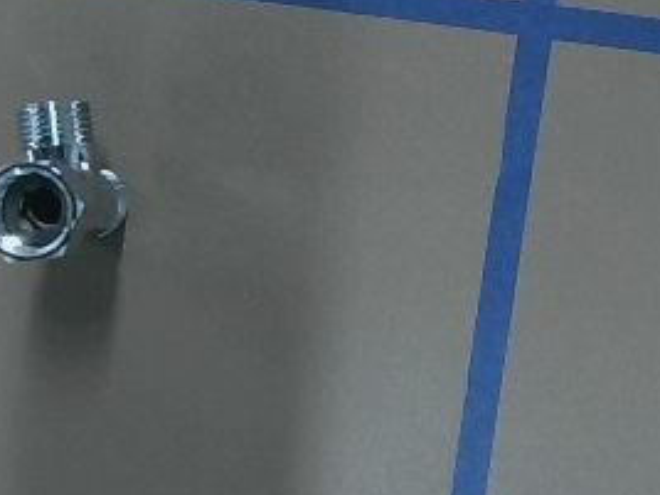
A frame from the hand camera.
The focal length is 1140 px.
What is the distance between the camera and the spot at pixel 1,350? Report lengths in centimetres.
34.4
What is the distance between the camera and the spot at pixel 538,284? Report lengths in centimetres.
33.0
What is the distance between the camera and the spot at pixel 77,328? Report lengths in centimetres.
34.1
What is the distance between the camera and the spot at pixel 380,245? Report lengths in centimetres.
33.2
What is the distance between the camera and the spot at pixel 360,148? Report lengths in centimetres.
32.9
